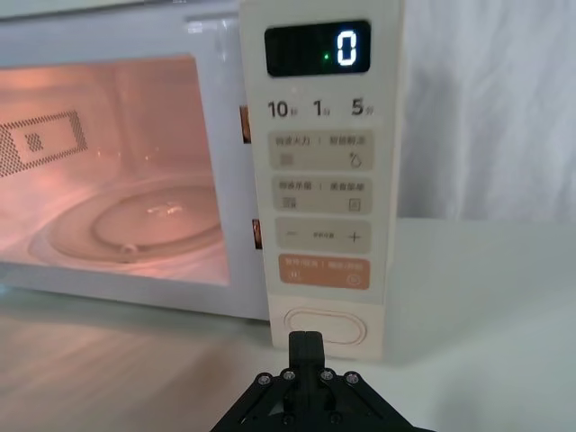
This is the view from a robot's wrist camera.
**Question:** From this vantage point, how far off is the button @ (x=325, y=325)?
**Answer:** 24.7 centimetres

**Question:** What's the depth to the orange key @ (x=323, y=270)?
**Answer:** 22.8 centimetres

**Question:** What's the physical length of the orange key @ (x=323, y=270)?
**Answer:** 5.8 centimetres

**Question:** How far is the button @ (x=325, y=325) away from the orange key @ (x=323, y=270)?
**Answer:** 4.6 centimetres

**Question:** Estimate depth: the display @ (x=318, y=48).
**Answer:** 17.3 centimetres

